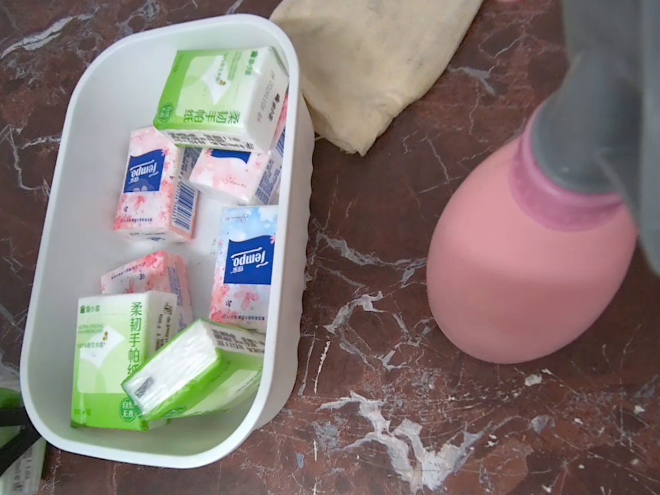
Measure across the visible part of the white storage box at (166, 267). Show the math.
Physical span ~ 25.1 cm
Edges: (151, 465), (186, 23)
Apparent span = sqrt((186 - 151)**2 + (465 - 23)**2) = 443 px
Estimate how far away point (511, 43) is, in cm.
26.0
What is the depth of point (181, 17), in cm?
34.0
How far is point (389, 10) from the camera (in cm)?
27.8
